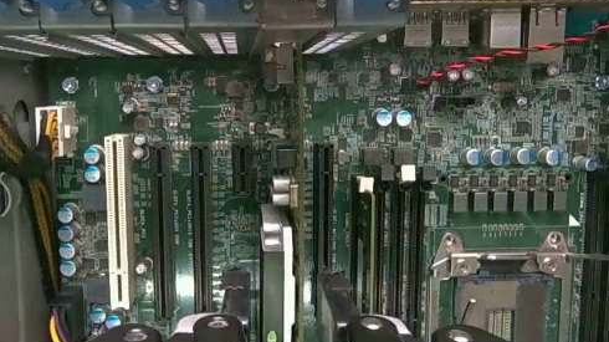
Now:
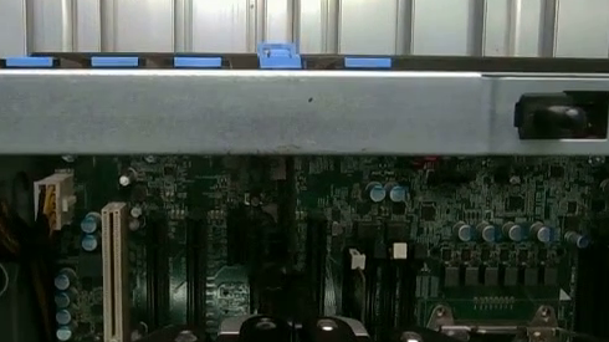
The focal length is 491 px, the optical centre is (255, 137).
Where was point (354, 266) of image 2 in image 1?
[362, 189]
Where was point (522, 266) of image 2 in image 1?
[531, 191]
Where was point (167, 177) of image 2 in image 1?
[170, 107]
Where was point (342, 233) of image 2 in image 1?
[349, 161]
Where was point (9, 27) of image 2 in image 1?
out of view
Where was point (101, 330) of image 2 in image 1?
[106, 265]
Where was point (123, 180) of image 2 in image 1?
[125, 108]
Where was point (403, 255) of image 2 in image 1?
[411, 177]
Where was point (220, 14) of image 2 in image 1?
out of view
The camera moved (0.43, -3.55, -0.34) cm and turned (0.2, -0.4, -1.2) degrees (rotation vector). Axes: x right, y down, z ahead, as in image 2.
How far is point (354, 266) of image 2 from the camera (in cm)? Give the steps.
Same point in image 1: (362, 189)
Lens distortion: small
Without the rotation = (362, 189) rotated by (-0.2, 0.4, 1.2) degrees = (365, 193)
Disparity in y = 193 - 266 = -73 px
Pixels from centre = 193 - 137 = 56 px
Depth = (focal length × move down - pixels from centre × move ahead) / disparity = (491 × (-3.55) - 56 × (-0.34)) / (-73) = (-1743.05 - (-19.04)) / (-73) = -1724.01 / (-73) = 23.6 cm
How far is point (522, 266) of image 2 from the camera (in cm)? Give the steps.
Same point in image 1: (531, 191)
Lens distortion: small
Without the rotation = (531, 191) rotated by (-0.2, 0.4, 1.2) degrees = (534, 199)
Disparity in y = 199 - 266 = -67 px
Pixels from centre = 199 - 137 = 62 px
Depth = (focal length × move down - pixels from centre × move ahead) / disparity = (491 × (-3.55) - 62 × (-0.34)) / (-67) = (-1743.05 - (-21.08)) / (-67) = -1721.97 / (-67) = 25.7 cm
